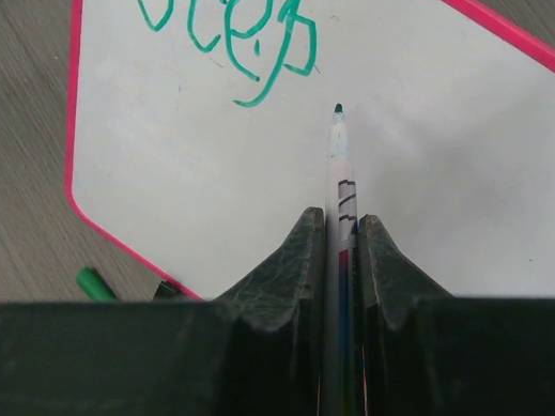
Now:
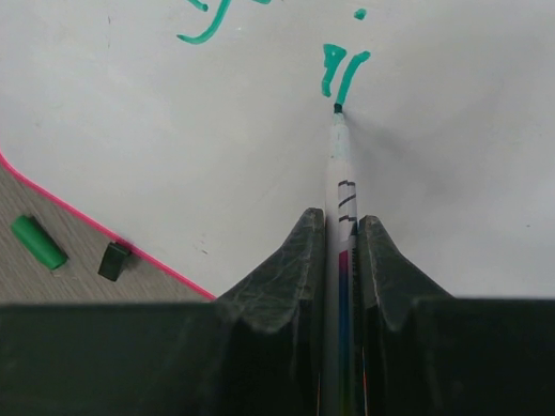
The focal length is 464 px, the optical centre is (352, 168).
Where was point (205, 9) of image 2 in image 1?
[258, 80]
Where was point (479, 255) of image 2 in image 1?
[489, 289]
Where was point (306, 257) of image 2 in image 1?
on the gripper
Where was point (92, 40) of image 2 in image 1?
[163, 105]
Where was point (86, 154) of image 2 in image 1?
[146, 200]
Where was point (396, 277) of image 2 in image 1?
on the gripper
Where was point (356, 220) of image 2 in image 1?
on the gripper
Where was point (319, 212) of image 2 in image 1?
on the gripper
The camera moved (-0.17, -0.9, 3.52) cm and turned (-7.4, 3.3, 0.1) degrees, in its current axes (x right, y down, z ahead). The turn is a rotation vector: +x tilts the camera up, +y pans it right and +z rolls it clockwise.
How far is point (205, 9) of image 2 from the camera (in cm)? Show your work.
Match in image 1: (258, 80)
Lens distortion: small
Without the rotation = (258, 80) rotated by (7.4, -3.3, -0.1) degrees = (226, 14)
Disparity in x = 226 - 205 = 21 px
Pixels from centre = 226 - 352 = -126 px
Depth = (focal length · move right - pixels from centre · move ahead) / disparity = (464 · (-0.17) - (-126) · 3.52) / 21 = (-78.88 - (-443.52)) / 21 = 364.64 / 21 = 17.4 cm
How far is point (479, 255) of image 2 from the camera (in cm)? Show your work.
Match in image 1: (489, 289)
Lens distortion: small
Without the rotation = (489, 289) rotated by (7.4, -3.3, -0.1) degrees = (458, 225)
Disparity in y = 225 - 255 = -30 px
Pixels from centre = 225 - 168 = 57 px
Depth = (focal length · move down - pixels from centre · move ahead) / disparity = (464 · (-0.9) - 57 · 3.52) / (-30) = (-417.6 - 200.64) / (-30) = -618.24 / (-30) = 20.6 cm
